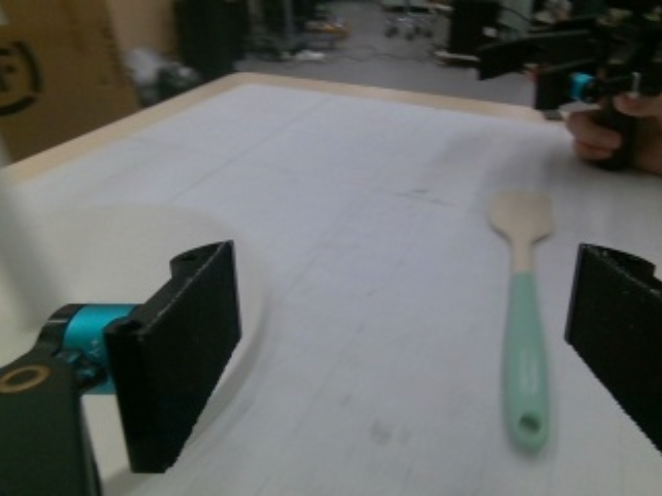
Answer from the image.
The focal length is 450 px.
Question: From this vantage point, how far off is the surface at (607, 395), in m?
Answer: The depth is 0.19m.

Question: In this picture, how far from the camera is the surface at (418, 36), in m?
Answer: Depth: 3.28m.

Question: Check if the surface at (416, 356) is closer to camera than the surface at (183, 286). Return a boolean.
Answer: False

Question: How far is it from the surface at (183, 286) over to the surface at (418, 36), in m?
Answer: Straight line: 3.63m.

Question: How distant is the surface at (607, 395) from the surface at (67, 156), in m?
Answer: Just about 0.46m.

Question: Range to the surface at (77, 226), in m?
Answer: That's 0.29m.

